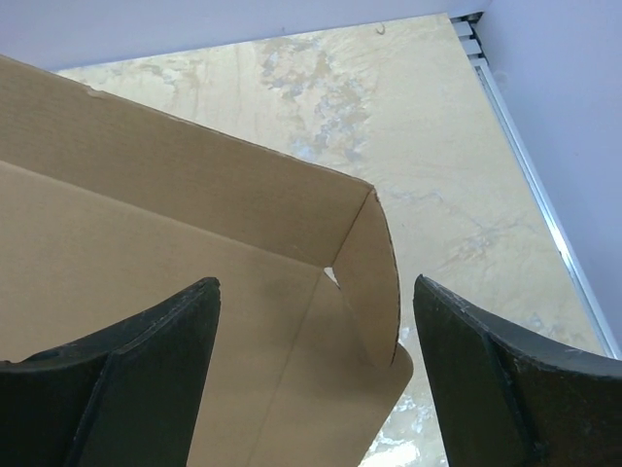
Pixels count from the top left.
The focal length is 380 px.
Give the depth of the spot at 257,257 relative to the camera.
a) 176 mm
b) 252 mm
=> a
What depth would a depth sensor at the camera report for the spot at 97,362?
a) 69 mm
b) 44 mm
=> a
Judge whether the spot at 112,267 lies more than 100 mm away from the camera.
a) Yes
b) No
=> a
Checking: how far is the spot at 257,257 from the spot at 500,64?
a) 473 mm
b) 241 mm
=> a
